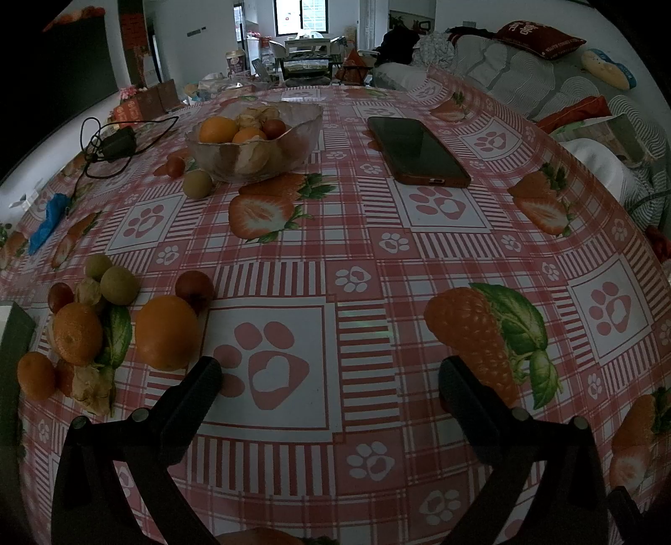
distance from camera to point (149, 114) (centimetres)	149.1
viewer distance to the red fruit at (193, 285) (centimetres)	12.0
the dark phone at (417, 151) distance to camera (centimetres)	21.9
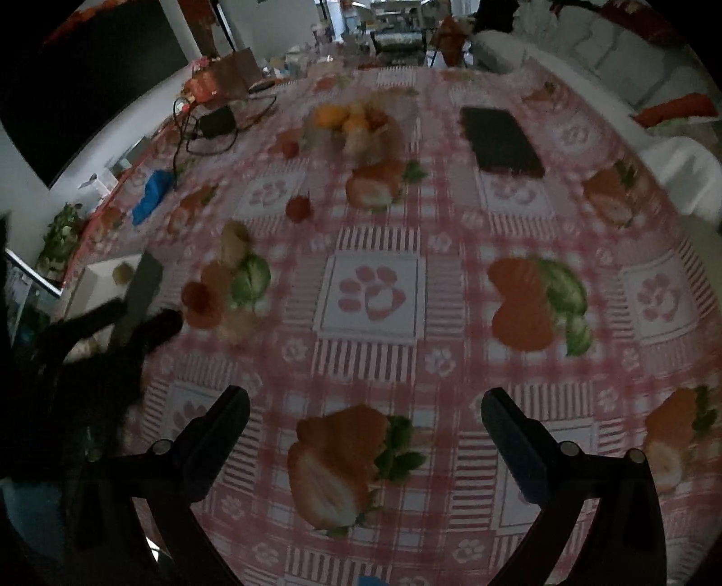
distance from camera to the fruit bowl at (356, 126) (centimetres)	24.8
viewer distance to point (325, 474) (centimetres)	14.4
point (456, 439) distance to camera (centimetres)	14.4
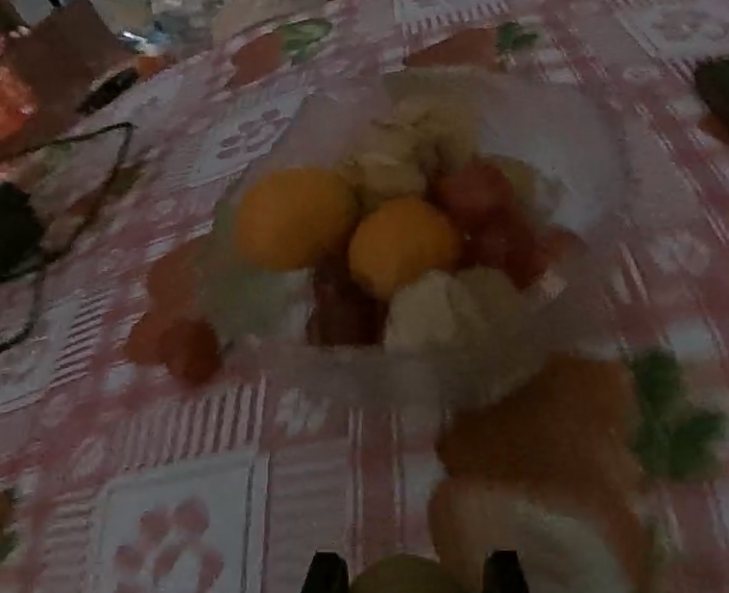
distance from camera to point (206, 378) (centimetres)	20.9
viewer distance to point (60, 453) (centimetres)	21.8
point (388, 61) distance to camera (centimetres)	33.0
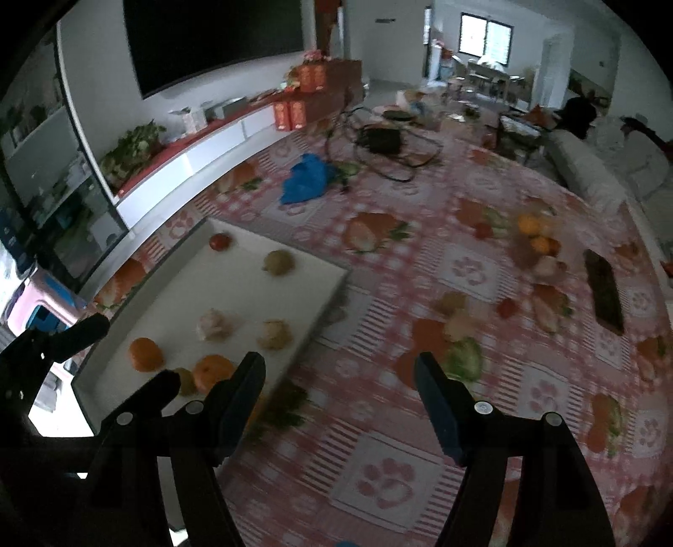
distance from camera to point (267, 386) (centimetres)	20.5
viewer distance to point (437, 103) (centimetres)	74.9
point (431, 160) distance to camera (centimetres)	44.3
